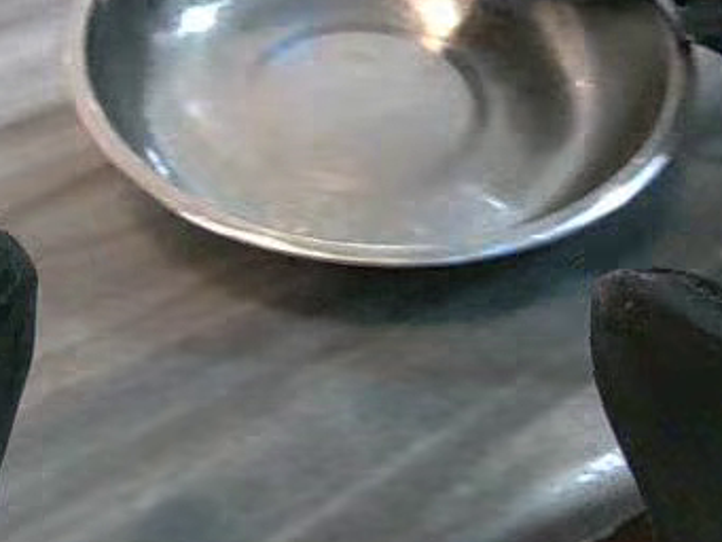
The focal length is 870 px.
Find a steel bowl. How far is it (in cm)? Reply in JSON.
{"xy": [295, 60], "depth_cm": 26.9}
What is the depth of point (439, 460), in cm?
15.2
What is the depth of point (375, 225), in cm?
20.7
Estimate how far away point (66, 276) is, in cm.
20.0
